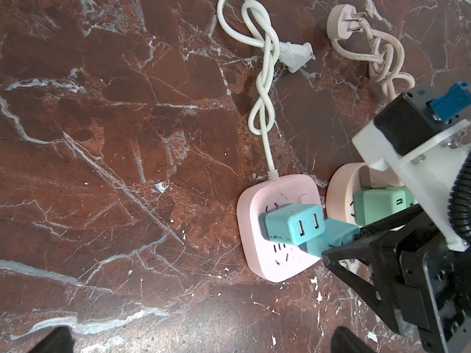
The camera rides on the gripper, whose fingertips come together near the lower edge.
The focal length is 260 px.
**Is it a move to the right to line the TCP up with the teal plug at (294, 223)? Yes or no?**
Yes.

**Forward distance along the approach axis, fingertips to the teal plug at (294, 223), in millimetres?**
137 mm.

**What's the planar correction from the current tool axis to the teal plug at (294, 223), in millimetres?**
Right by 84 mm and down by 39 mm.

